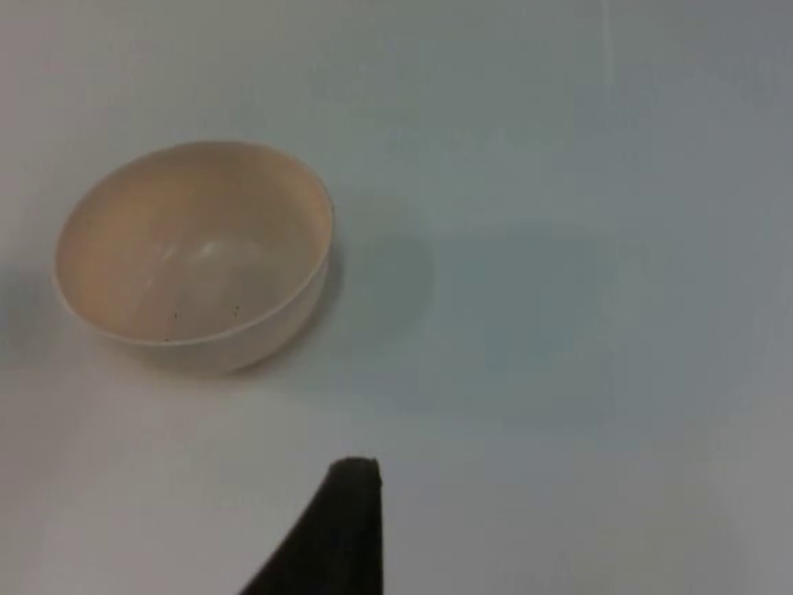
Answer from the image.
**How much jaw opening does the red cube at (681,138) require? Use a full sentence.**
I don't see the red cube anywhere in the frame.

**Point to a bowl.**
(194,253)

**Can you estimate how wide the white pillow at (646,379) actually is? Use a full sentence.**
There isn't a white pillow in this view.

